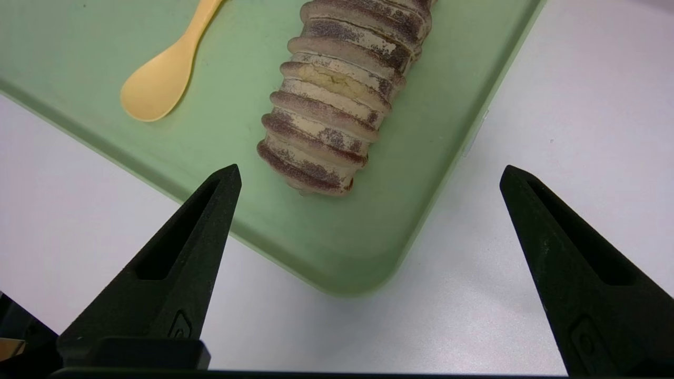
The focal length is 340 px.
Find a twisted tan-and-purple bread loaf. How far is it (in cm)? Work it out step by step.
Location: (354, 49)
Edges: (282, 64), (390, 104)
Size in pixels = √((390 − 282)² + (104 − 64)²) = 115 px
Real size ≈ 6.1 cm
Distance = focal length × real size / size in pixels = 340 × 6.1 / 115 = 18.0 cm
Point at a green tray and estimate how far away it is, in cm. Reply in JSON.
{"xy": [76, 42], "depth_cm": 25.3}
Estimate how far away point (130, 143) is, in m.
0.242
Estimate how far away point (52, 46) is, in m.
0.257
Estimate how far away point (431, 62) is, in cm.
20.4
